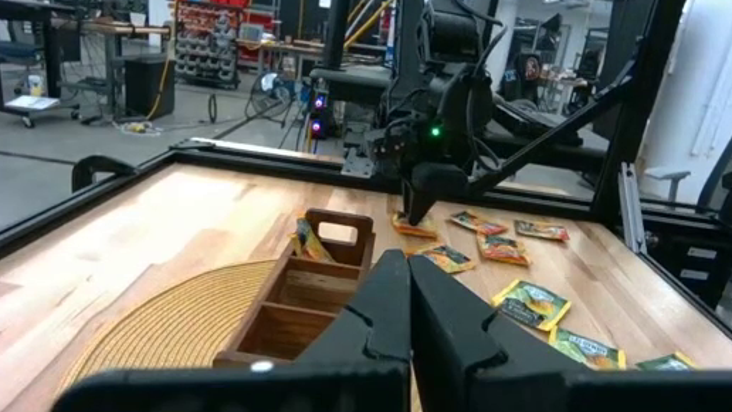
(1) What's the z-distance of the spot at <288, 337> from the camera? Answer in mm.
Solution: approx. 350 mm
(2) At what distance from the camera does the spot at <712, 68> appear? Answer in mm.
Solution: approx. 3262 mm
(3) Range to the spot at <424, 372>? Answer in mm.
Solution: approx. 86 mm
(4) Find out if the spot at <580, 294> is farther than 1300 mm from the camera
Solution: no
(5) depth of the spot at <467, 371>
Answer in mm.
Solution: approx. 62 mm
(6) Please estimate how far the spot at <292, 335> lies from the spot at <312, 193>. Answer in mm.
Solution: approx. 511 mm
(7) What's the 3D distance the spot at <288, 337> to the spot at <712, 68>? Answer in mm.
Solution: approx. 4046 mm
